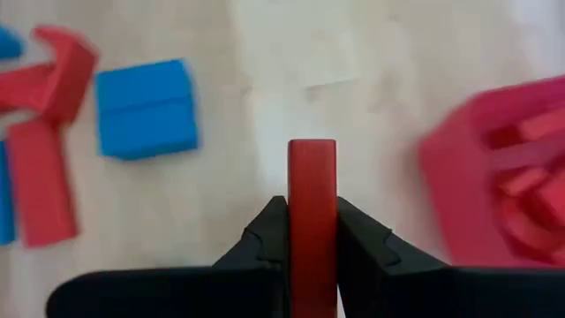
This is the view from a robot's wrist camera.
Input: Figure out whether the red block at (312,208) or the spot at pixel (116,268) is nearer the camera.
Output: the red block at (312,208)
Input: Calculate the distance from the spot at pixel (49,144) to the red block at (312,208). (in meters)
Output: 0.216 meters
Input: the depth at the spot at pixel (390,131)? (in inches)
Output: 8.8 inches
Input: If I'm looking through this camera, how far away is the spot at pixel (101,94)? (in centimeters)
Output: 19.3 centimeters
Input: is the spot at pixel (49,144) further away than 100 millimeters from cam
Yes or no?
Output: yes
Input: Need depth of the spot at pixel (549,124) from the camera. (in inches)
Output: 7.6 inches
